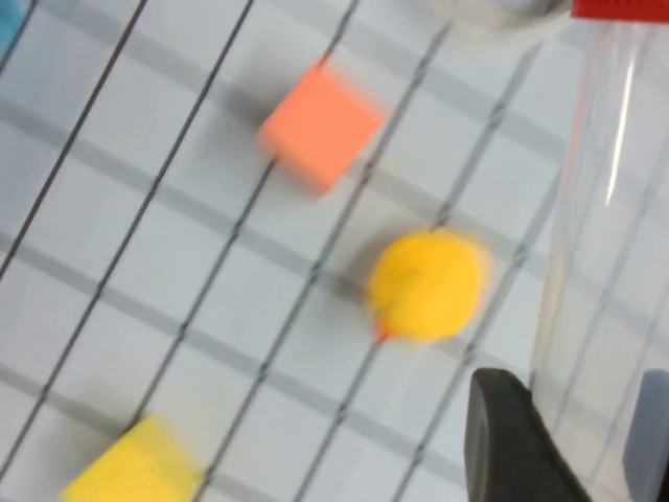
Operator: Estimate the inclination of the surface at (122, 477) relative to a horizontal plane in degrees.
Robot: 3
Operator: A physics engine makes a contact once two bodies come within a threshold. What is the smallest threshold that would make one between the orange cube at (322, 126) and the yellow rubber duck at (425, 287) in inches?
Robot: 1.4
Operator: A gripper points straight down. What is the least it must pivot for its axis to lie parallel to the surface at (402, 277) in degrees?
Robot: 40
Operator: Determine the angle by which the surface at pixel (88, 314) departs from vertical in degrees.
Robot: 90
